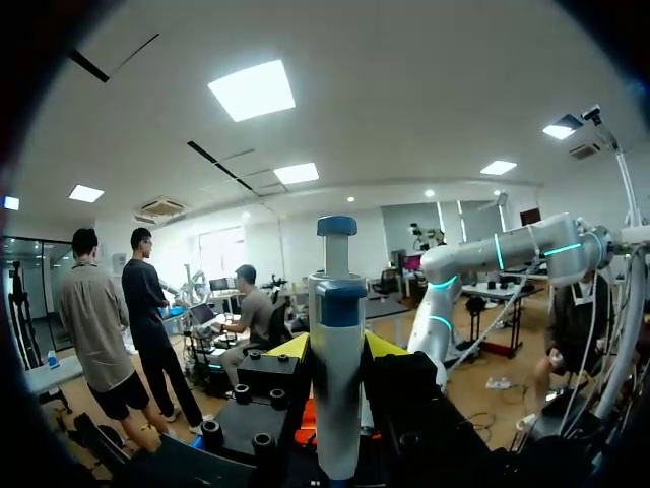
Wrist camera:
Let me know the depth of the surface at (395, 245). about 5.38 m
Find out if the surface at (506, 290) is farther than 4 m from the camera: no
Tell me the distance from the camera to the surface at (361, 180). about 3.78 m
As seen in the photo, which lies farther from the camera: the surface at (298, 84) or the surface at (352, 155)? the surface at (352, 155)
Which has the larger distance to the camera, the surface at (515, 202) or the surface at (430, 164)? the surface at (515, 202)
